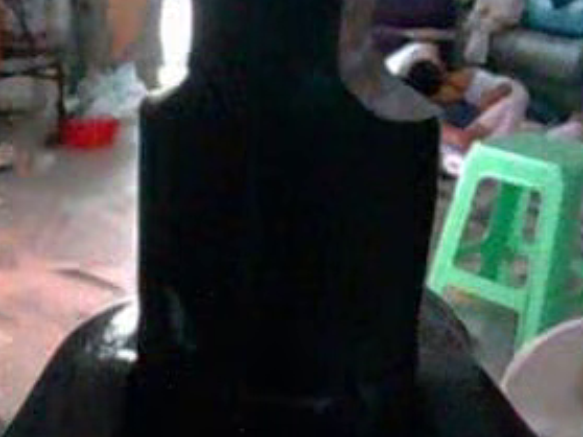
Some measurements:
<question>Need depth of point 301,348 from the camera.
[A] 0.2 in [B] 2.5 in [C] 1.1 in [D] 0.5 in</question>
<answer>[B]</answer>
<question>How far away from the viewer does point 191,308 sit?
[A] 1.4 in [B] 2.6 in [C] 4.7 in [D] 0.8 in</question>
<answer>[B]</answer>
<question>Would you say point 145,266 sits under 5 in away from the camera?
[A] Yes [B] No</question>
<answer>[A]</answer>
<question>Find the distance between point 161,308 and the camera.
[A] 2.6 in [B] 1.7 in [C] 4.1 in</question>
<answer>[A]</answer>
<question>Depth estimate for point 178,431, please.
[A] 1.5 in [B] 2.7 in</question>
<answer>[B]</answer>
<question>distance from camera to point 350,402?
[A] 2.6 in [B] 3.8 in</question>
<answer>[A]</answer>
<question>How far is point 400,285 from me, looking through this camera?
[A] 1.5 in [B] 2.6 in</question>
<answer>[B]</answer>
